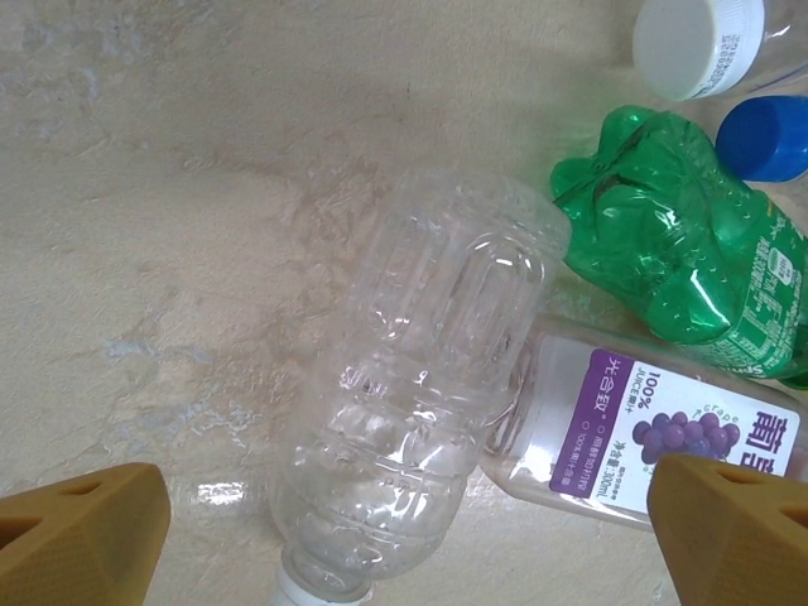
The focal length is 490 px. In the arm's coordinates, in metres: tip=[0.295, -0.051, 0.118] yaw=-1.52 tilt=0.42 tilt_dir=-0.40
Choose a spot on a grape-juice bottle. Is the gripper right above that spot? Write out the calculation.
Grape-juice bottle: at (631, 431)
Where the gripper would land: (364, 393)
Offset right in the picture ≈ 0.095 m
Offset up in the picture ≈ -0.018 m
Picture right, in the arm's axes = (cos(yaw), sin(yaw)) = (cos(-1.52), sin(-1.52)) = (0.051, -0.999)
Picture up, in the arm's axes = (-sin(yaw), cos(yaw)) = (0.999, 0.051)
Move = offset right * picture right + offset up * picture up = 0.095 * (0.051, -0.999) + (-0.018) * (0.999, 0.051) = (-0.013, -0.096) m
Target = tip + move = (0.295, -0.051) + (-0.013, -0.096) = (0.282, -0.147) m
Distance to move = sqrt((-0.013)^2 + (-0.096)^2) = 0.097 m
Lined up (within 0.02 m)? 0.097 >= 0.02, so no
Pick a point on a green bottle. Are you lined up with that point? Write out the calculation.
Green bottle: at (682, 265)
Where the gripper would land: (364, 393)
Offset right in the picture ≈ 0.105 m
Offset up in the picture ≈ 0.041 m
Picture right, in the arm's axes = (cos(yaw), sin(yaw)) = (cos(-1.52), sin(-1.52)) = (0.051, -0.999)
Picture up, in the arm's axes = (-sin(yaw), cos(yaw)) = (0.999, 0.051)
Move = offset right * picture right + offset up * picture up = 0.105 * (0.051, -0.999) + 0.041 * (0.999, 0.051) = (0.046, -0.103) m
Target = tip + move = (0.295, -0.051) + (0.046, -0.103) = (0.341, -0.154) m
Distance to move = sqrt(0.046^2 + (-0.103)^2) = 0.113 m
Lined up (within 0.02 m)? 0.113 >= 0.02, so no
